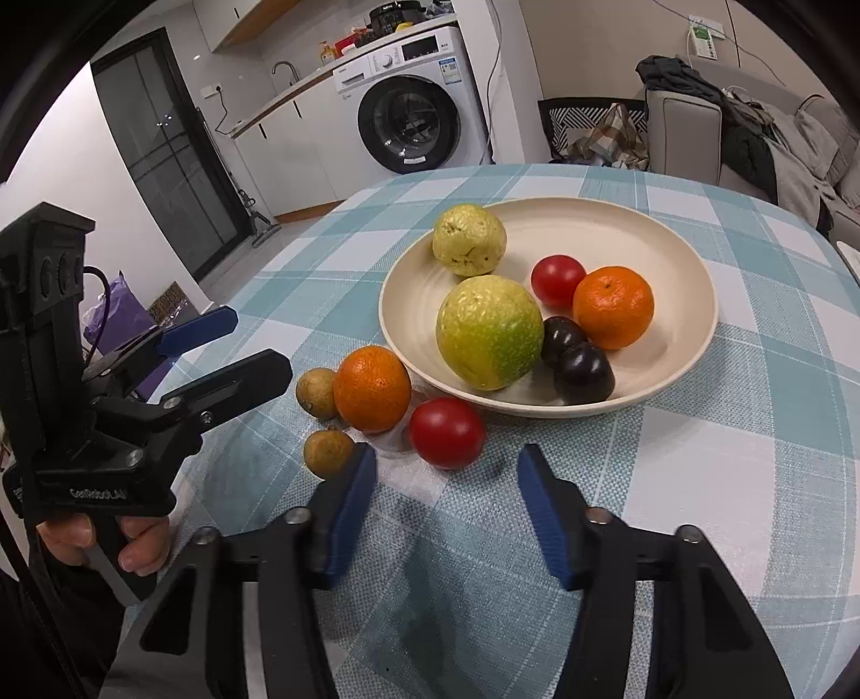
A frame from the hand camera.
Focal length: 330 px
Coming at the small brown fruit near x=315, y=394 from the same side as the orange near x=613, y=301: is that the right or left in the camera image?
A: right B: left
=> A
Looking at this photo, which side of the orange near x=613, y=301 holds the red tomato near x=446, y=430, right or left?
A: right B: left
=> B
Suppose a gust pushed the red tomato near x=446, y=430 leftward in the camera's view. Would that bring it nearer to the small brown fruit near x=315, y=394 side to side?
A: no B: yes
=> B
